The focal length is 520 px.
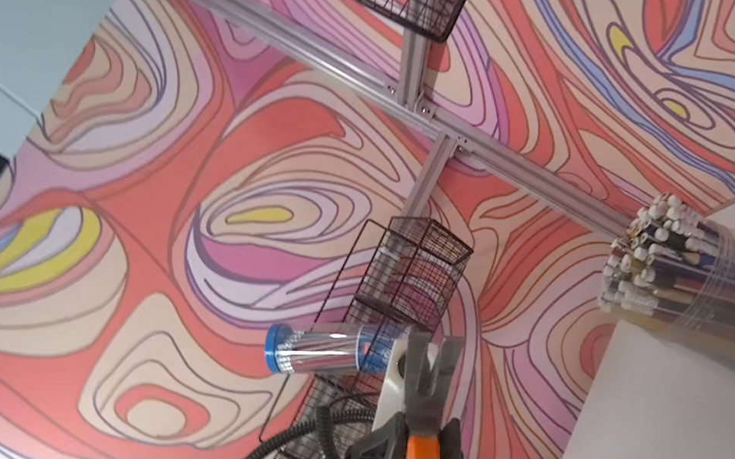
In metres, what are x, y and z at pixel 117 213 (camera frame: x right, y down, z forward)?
(-0.346, -0.012, 0.805)

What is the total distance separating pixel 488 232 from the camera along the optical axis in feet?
2.706

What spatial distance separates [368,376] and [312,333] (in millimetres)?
92

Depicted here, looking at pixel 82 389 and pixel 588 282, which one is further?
pixel 588 282

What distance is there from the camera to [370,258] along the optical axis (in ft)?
2.602

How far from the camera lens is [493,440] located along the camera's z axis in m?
0.743

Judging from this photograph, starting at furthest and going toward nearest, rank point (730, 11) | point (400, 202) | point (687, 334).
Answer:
point (400, 202) → point (730, 11) → point (687, 334)

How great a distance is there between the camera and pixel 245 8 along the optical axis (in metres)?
0.862

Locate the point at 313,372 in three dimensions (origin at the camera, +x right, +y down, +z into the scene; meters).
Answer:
(-0.069, 0.179, 0.682)

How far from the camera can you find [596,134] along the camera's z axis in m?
0.694

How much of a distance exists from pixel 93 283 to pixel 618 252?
706 mm

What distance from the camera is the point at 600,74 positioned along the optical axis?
0.614m

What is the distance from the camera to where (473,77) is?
29.53 inches

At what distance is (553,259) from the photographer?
2.669ft

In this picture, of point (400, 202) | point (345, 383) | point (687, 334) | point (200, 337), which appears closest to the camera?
point (687, 334)

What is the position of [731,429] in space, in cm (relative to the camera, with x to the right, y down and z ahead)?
(33.1, 16.7, 40.4)

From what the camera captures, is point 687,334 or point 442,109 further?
point 442,109

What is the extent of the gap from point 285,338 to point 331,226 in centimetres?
18.5

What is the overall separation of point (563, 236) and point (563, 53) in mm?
299

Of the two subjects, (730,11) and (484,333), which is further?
(484,333)

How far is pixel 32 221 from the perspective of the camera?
80.0 centimetres

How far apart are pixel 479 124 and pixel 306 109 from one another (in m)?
0.268

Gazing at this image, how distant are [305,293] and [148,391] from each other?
0.814ft
